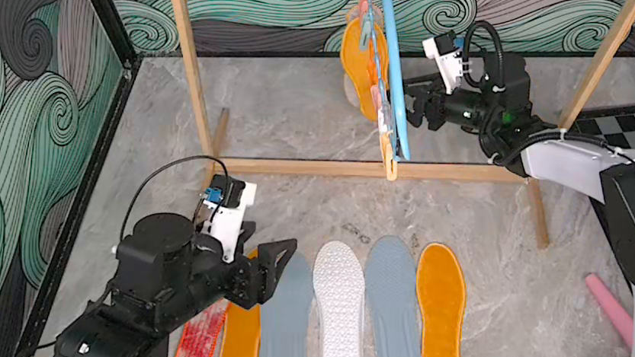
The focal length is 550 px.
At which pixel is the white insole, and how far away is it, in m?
(339, 283), 0.897 m
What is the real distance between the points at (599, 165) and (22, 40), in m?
0.891
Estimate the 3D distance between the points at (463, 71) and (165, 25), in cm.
71.0
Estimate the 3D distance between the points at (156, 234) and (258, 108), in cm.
63.4
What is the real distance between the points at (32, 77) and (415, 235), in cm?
70.4
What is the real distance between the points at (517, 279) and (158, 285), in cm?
59.9
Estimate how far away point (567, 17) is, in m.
1.209
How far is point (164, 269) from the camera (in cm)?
52.8
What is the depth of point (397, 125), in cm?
57.9
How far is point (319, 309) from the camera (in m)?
0.875
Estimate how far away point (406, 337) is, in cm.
84.3
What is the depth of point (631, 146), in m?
1.030
